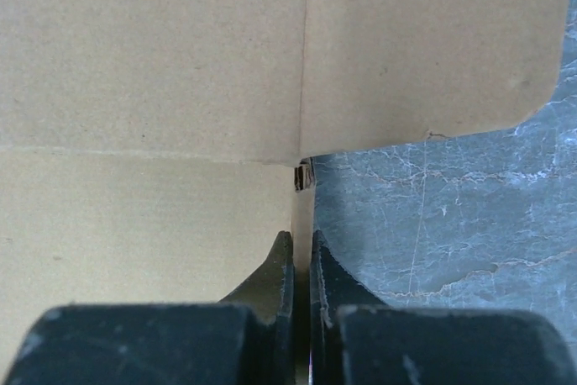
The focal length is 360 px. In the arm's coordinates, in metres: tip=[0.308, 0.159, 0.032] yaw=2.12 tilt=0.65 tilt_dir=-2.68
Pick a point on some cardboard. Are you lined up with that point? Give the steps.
Cardboard: at (147, 105)
Where the gripper would land if lowered straight down: (301, 222)
Error right in the image ≈ -0.064 m
Error up in the image ≈ 0.053 m
Image right, in the arm's axes = (cos(yaw), sin(yaw)) = (cos(2.12), sin(2.12)) = (-0.522, 0.853)
Image up, in the arm's axes = (-sin(yaw), cos(yaw)) = (-0.853, -0.522)
Move = error right · image right + error up · image up = -0.064 · (-0.522, 0.853) + 0.053 · (-0.853, -0.522) = (-0.012, -0.082) m
New position = tip + move = (0.308, 0.159) + (-0.012, -0.082) = (0.296, 0.077) m
Length of the move = √((-0.012)² + (-0.082)²) = 0.083 m
Lined up (within 0.02 m)? 0.083 ≥ 0.02, so no
